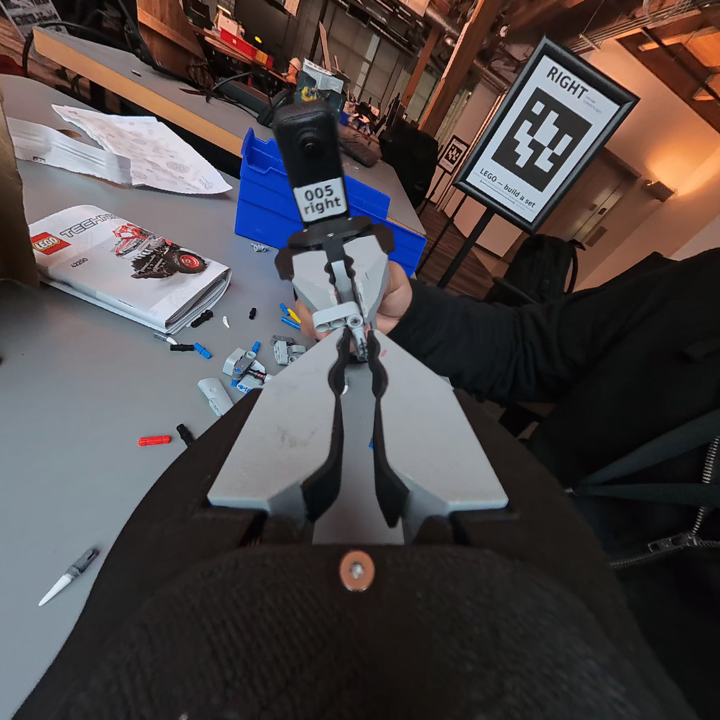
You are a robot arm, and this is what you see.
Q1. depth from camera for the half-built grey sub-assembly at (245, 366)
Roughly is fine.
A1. 9in from the camera.

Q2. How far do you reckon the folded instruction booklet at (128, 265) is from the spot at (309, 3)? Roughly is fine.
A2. ~285in

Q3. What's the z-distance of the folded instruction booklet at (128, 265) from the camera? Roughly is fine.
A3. It's about 10in away.

